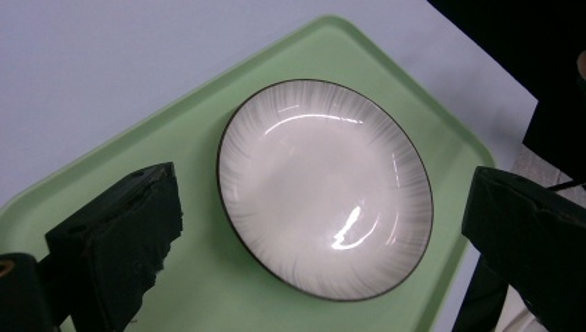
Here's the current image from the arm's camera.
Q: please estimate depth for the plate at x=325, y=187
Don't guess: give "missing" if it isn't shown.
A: 25.5 cm
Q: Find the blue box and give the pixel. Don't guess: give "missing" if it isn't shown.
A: missing
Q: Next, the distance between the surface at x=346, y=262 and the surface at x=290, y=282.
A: 5.3 cm
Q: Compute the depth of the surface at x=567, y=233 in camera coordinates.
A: 5.9 cm
